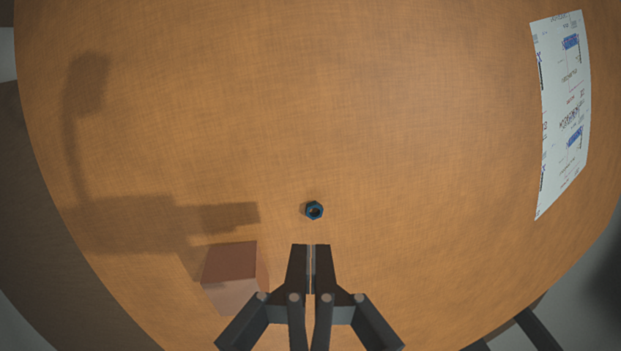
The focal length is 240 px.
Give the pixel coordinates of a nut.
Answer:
[316,213]

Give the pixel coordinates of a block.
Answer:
(233, 276)

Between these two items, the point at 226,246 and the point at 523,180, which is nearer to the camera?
the point at 226,246

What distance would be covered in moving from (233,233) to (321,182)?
0.276 ft

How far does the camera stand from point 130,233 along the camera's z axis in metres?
0.178

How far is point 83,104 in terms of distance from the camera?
0.418 feet

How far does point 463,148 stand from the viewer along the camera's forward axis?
0.636ft

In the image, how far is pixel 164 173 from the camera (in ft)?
0.533

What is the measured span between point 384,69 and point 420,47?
0.036m

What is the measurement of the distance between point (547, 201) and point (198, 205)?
480 mm

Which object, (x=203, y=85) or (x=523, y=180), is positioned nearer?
(x=203, y=85)

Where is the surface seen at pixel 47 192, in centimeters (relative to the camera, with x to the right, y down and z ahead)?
(-157.6, 10.3, 84.9)

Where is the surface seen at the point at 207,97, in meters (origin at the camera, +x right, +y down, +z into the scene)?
(-0.068, -0.052, 0.147)

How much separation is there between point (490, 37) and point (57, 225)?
1993 millimetres

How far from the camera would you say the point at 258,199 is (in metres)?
0.183

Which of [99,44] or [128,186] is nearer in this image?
[99,44]

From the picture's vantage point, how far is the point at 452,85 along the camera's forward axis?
0.168m

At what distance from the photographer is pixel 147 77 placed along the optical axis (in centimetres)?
13.3

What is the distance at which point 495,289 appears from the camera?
13.13 inches
